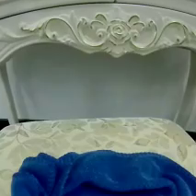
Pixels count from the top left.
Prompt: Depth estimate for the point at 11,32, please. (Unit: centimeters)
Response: 21.9 cm

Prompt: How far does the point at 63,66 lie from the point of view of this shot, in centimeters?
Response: 69.4 cm

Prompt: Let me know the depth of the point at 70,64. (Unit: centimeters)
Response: 69.3 cm

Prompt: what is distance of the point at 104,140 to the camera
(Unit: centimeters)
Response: 18.6 cm

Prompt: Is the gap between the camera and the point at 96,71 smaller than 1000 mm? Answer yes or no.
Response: yes

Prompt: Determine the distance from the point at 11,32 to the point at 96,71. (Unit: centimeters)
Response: 51.5 cm

